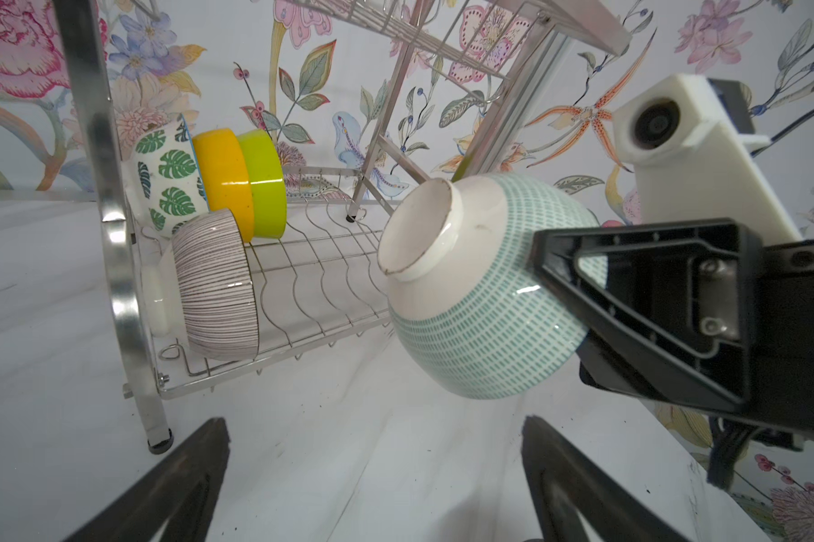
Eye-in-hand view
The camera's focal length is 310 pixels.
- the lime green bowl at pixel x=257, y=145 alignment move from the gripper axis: 11 cm to the left / 5 cm up
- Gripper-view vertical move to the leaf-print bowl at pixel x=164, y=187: up
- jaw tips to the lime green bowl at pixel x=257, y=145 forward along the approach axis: 25 cm
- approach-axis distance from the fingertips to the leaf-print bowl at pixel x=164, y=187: 19 cm
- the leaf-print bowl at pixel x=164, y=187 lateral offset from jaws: 17 cm to the left
